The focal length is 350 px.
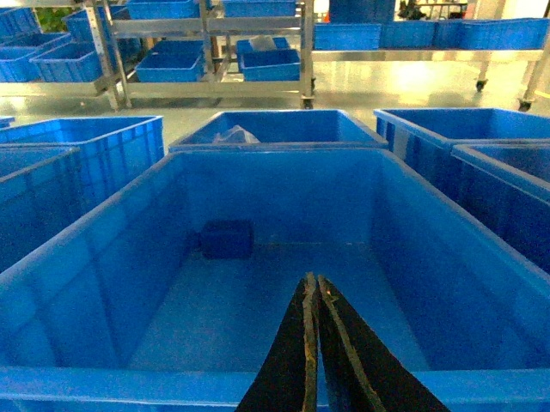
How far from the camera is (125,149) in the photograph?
0.754 m

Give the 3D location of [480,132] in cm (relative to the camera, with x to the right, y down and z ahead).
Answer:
(54.9, -23.0, 96.2)

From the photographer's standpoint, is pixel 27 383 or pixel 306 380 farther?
pixel 27 383

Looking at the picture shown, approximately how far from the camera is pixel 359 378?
0.065 meters

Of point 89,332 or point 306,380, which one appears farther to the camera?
point 89,332

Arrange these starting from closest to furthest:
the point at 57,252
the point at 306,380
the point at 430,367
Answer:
the point at 306,380, the point at 57,252, the point at 430,367

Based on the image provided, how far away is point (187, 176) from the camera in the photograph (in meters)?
0.527

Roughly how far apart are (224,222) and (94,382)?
16.15 inches

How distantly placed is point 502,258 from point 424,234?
0.121 meters

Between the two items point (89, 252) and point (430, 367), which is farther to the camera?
point (430, 367)

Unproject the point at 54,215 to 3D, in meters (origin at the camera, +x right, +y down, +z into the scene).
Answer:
(-0.327, 0.001, 0.495)

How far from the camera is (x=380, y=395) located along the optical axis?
0.061 m

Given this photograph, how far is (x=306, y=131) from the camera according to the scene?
37.90 inches

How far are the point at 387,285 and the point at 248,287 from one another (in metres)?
0.180

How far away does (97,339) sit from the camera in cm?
27.9

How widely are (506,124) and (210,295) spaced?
0.871m

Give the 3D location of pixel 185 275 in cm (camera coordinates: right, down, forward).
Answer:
(-13.6, 8.5, 48.4)

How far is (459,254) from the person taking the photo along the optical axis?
272 mm

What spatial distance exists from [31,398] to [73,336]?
0.127 m

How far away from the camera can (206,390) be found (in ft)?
0.444

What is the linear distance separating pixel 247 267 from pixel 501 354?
342 millimetres

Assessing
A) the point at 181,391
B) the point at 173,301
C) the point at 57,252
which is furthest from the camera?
the point at 173,301

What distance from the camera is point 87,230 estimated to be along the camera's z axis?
27.2cm
